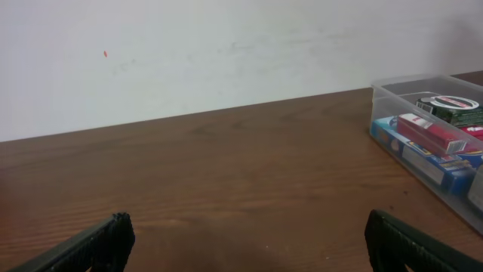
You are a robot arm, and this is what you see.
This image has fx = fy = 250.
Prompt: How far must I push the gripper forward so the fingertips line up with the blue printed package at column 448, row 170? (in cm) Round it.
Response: approx. 18 centimeters

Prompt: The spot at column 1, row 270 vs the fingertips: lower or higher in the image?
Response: lower

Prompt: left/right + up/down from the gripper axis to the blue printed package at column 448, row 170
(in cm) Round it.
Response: 26 centimeters to the right; 10 centimeters down

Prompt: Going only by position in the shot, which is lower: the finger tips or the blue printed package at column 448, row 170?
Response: the finger tips

